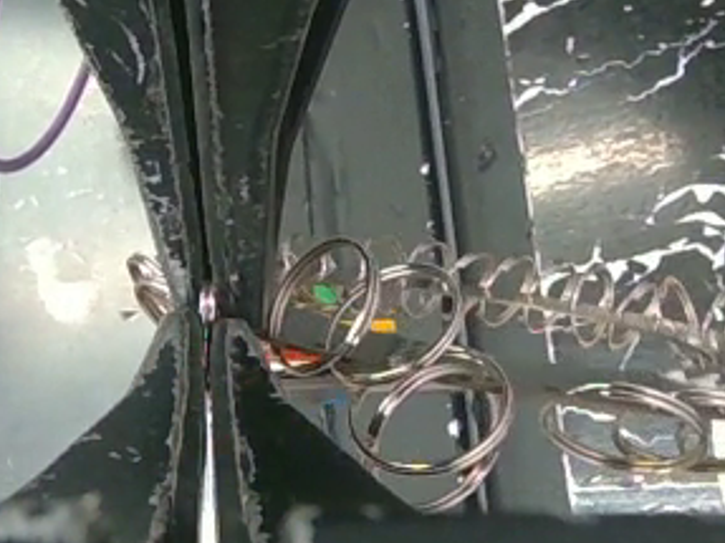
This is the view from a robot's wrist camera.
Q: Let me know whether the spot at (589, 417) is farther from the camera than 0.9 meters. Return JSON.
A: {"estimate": false}
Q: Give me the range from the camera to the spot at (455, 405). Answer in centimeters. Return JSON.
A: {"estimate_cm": 43.0}
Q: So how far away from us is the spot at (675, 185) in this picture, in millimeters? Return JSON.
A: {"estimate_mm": 397}
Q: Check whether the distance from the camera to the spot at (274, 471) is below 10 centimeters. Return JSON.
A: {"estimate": true}
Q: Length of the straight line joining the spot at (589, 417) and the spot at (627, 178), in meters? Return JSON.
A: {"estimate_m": 0.095}
